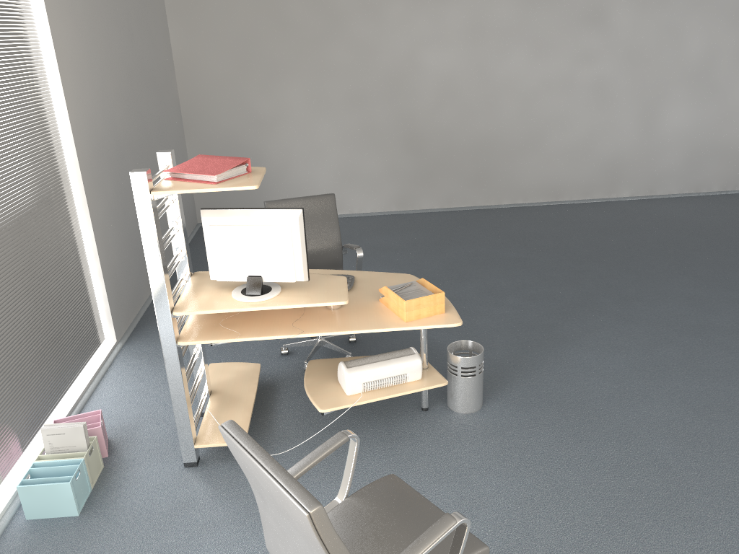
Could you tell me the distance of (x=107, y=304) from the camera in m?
4.56

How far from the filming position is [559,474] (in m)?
3.17

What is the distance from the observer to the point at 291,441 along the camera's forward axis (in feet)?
11.5

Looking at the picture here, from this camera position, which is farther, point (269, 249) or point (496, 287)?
point (496, 287)

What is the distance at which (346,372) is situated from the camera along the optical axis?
335 centimetres

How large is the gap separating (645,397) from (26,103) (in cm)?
398

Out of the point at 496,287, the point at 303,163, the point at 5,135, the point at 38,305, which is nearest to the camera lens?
the point at 5,135

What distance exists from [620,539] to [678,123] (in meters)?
6.09

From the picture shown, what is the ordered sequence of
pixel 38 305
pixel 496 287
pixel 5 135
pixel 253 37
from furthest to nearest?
pixel 253 37, pixel 496 287, pixel 38 305, pixel 5 135

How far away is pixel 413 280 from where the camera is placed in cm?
369

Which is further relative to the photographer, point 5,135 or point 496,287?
point 496,287

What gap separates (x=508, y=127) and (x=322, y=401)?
5007 mm

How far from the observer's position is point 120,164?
5.01 m

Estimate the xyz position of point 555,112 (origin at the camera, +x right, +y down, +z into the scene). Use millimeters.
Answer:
(2131, -1883, 7339)

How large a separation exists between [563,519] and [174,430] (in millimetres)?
2155

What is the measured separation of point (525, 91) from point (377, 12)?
187cm

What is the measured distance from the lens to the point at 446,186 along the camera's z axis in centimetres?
758

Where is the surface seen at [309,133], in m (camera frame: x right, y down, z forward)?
(-0.68, -1.62, 7.26)

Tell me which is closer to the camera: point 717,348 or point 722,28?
point 717,348

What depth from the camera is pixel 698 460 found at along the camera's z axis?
10.5 ft

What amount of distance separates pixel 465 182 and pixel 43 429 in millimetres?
5507

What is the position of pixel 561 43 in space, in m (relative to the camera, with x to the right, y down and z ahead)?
(2.12, -2.58, 7.06)

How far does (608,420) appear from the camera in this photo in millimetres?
3563
